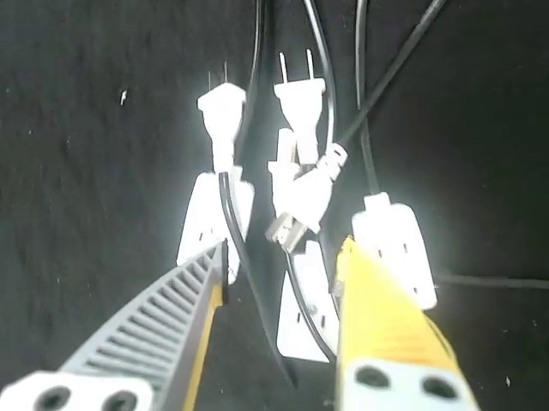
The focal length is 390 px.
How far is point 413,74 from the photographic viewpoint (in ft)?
0.635

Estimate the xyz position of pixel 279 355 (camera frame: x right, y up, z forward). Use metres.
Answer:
(0.008, -0.083, 0.210)

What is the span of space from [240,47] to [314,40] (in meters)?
0.038

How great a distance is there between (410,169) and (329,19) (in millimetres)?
85

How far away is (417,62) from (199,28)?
112mm

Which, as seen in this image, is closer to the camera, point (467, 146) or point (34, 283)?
point (467, 146)

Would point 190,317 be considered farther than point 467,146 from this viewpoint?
No

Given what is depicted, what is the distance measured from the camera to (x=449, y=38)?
0.190 meters

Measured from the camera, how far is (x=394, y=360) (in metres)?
0.081

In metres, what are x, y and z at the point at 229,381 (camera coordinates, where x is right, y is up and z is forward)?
(-0.020, -0.104, 0.224)

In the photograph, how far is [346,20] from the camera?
0.635 ft

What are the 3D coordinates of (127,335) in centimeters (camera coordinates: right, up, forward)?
(-3.1, -3.0, 8.8)

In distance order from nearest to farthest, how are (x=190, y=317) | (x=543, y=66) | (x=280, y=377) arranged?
(x=190, y=317) < (x=543, y=66) < (x=280, y=377)

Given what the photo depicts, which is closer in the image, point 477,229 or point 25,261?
point 477,229

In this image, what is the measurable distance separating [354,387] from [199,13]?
19.3 cm

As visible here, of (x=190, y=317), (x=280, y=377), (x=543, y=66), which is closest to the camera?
(x=190, y=317)

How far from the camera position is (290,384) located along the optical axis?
0.704 ft

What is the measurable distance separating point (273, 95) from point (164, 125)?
6.2 cm

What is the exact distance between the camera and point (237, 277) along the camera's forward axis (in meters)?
0.215

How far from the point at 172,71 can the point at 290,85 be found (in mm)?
66

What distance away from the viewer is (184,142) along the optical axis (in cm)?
21.3

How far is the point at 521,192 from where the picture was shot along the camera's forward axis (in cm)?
19.3

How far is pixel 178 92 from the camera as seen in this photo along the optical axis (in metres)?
0.210
